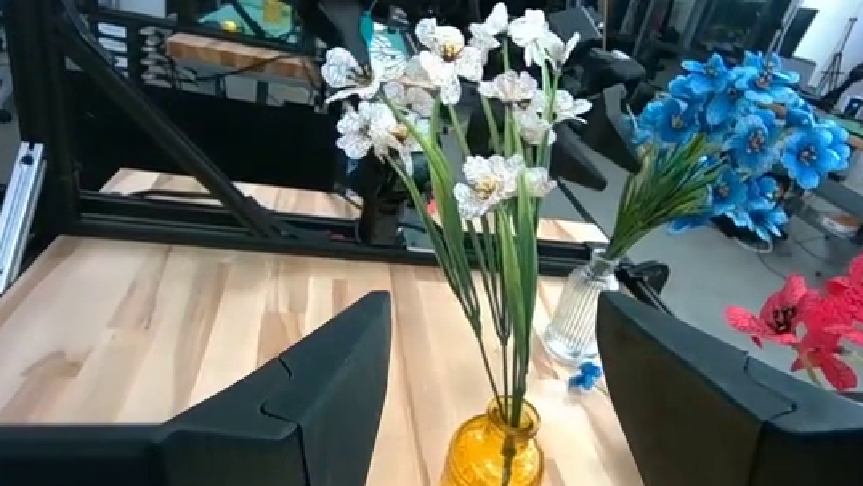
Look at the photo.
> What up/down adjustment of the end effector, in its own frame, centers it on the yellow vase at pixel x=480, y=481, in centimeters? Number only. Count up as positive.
-20
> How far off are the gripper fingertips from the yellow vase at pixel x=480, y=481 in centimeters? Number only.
25
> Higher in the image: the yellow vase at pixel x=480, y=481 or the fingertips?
the fingertips
